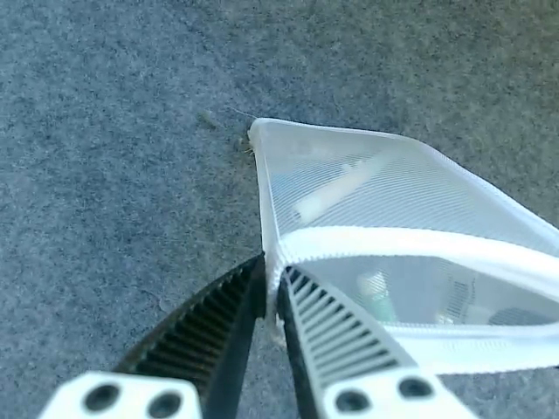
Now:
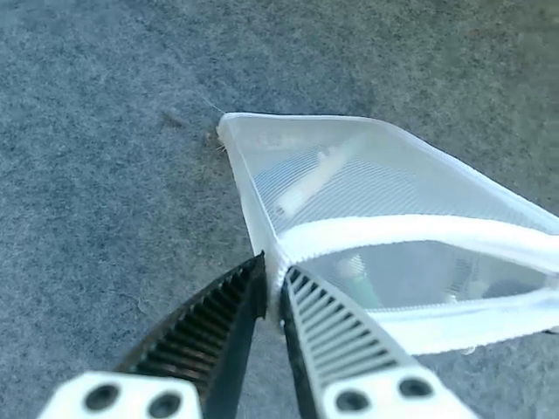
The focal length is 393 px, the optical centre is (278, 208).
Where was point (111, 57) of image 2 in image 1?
[151, 54]
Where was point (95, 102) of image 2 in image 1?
[132, 98]
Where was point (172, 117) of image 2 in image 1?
[207, 119]
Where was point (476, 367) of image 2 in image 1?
[487, 395]
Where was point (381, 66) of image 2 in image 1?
[416, 86]
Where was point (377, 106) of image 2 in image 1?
[410, 125]
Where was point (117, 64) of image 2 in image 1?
[157, 62]
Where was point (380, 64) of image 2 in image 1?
[415, 83]
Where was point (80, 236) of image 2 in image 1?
[108, 229]
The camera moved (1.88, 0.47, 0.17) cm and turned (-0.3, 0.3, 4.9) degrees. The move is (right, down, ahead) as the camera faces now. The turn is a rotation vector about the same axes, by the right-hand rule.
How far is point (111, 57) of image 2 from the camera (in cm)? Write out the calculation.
In image 1: (151, 54)
Lens distortion: small
Corrected for the turn = (151, 54) rotated by (0.3, -0.3, -4.9) degrees = (136, 63)
Shift in x = 136 − 111 = 25 px
Pixels from centre = 136 − 278 = -142 px
Depth = (focal length × move right − pixels from centre × move ahead) / shift = (393 × 1.88 − (-142) × 0.17) / 25 = (738.84 − (-24.14)) / 25 = 762.98 / 25 = 30.5 cm
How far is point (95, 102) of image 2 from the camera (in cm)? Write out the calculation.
In image 1: (132, 98)
Lens distortion: small
Corrected for the turn = (132, 98) rotated by (0.3, -0.3, -4.9) degrees = (120, 109)
Shift in x = 120 − 95 = 25 px
Pixels from centre = 120 − 278 = -158 px
Depth = (focal length × move right − pixels from centre × move ahead) / shift = (393 × 1.88 − (-158) × 0.17) / 25 = (738.84 − (-26.86)) / 25 = 765.7 / 25 = 30.6 cm
